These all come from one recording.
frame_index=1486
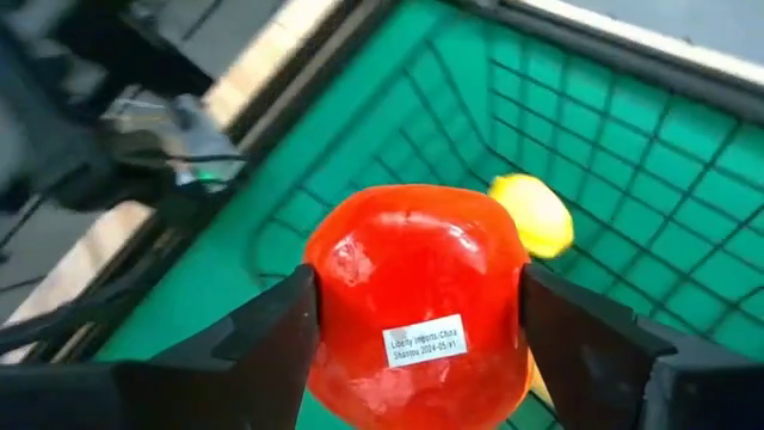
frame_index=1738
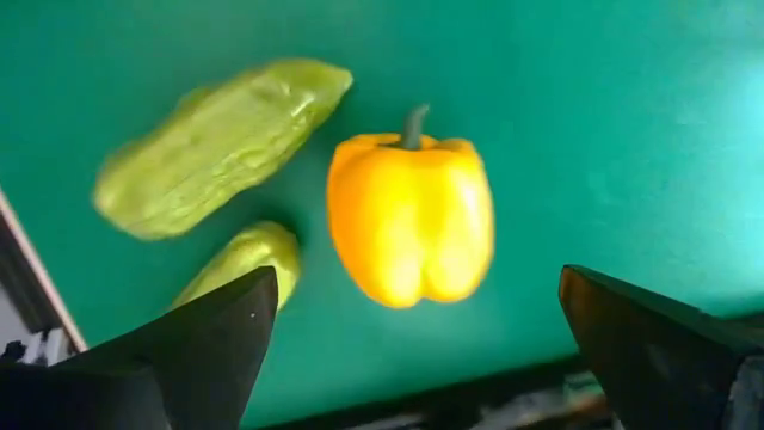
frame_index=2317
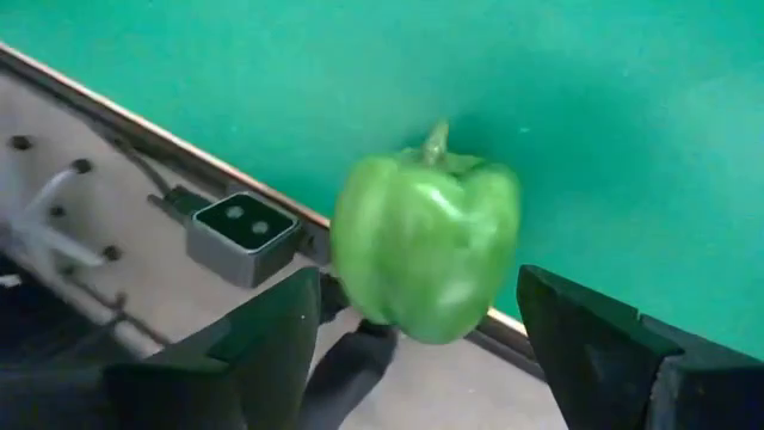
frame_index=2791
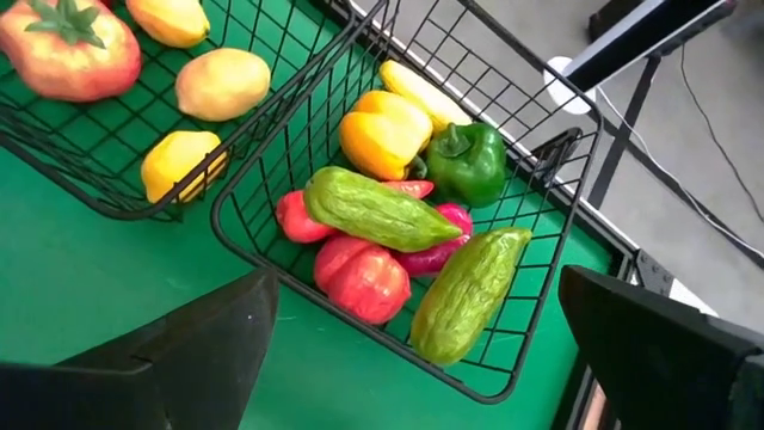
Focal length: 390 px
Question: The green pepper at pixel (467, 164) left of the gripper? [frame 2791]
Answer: Nope

